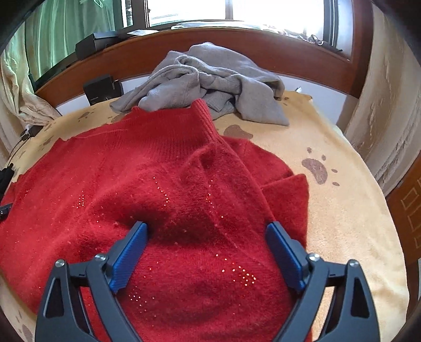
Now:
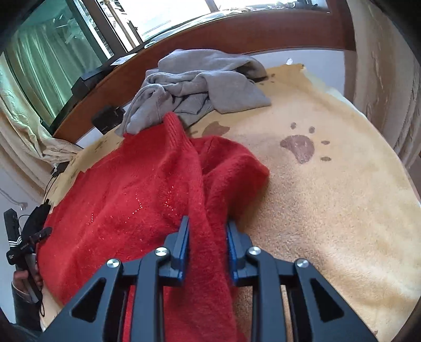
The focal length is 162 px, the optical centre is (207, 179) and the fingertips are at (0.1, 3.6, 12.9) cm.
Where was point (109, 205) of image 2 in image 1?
[117, 187]
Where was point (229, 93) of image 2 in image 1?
[258, 103]
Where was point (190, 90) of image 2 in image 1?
[221, 86]
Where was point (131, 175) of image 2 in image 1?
[143, 156]
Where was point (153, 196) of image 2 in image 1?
[184, 187]
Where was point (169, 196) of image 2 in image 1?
[209, 190]
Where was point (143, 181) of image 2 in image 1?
[163, 167]
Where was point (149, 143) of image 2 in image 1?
[168, 125]
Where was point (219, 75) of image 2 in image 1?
[254, 83]
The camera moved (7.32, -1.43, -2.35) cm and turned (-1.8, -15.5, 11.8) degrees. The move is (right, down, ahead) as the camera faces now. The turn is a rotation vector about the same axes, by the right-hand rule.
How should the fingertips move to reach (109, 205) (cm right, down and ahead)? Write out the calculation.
Match in image 1: (117, 187)
Lens distortion: too large to triangulate
Depth ≈ 16.1 cm
Right of the camera ≈ -11.3 cm
Down from the camera ≈ 3.0 cm
Offset = (right, down, depth) − fingertips = (-11.3, 3.0, 16.1) − (0.1, 3.6, 12.9) = (-11.4, -0.6, 3.2) cm
Would closing now pinch that exact spot? no
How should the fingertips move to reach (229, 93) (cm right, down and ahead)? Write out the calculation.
Match in image 1: (258, 103)
Lens distortion: significant, but it mostly cancels in the depth
With the camera's turn undone = (258, 103) rotated by (1.8, 15.5, -11.8) degrees = (292, 72)
Shift in x = 292 − 229 = 63 px
Pixels from centre = 292 − 207 = 85 px
Depth = (focal length × move right − pixels from centre × move ahead) / shift = (162 × 7.32 − 85 × (-2.35)) / 63 = (1185.84 − (-199.75)) / 63 = 1385.59 / 63 = 22.0 cm
Right of the camera ≈ 3.3 cm
Down from the camera ≈ -13.0 cm
Offset = (right, down, depth) − fingertips = (3.3, -13.0, 22.0) − (0.1, 3.6, 12.9) = (3.2, -16.6, 9.1) cm
Would closing now pinch that exact spot? no
